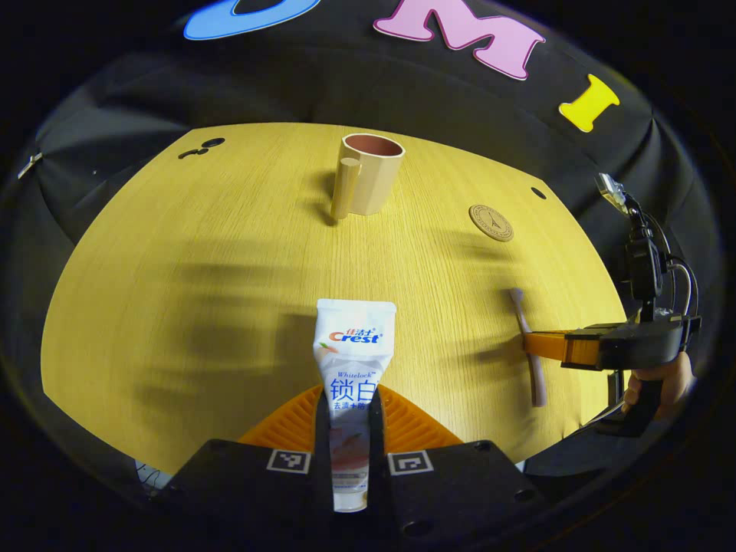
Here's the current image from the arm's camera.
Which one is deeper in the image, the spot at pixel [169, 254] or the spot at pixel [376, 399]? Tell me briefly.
The spot at pixel [169, 254] is further away.
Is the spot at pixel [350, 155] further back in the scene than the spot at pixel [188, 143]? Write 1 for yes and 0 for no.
0
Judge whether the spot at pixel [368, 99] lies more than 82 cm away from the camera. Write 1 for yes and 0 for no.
0
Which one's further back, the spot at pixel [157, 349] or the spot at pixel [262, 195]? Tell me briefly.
The spot at pixel [262, 195], it's more distant.
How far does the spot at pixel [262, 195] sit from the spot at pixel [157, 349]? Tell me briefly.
~23.1 cm
